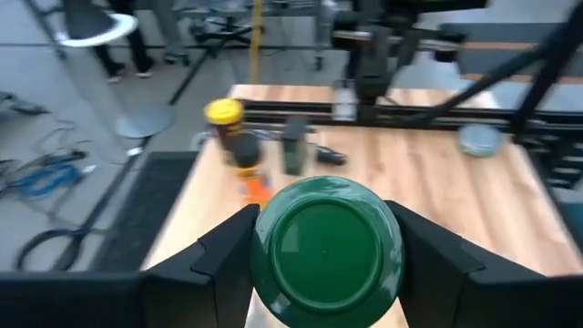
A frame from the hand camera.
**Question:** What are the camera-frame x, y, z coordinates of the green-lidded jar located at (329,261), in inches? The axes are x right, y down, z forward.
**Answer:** (0.4, 1.0, 3.1)

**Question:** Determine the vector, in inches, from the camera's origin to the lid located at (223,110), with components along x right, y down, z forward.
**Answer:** (-4.1, -3.3, 17.4)

